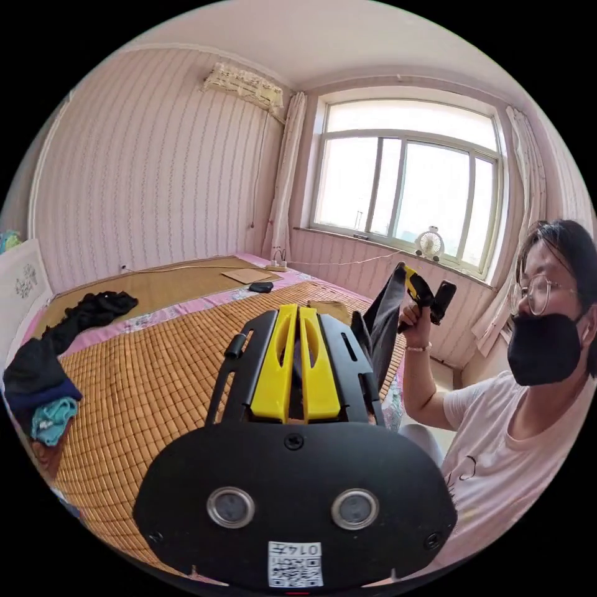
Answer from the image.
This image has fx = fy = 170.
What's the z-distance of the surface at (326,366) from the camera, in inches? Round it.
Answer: 3 inches or so.
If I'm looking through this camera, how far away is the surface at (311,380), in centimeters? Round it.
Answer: It's about 7 centimeters away.
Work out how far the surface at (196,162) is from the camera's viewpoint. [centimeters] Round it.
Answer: 113 centimeters from the camera.
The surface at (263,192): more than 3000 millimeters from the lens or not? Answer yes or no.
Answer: No.
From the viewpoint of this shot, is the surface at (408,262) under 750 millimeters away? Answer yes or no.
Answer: No.
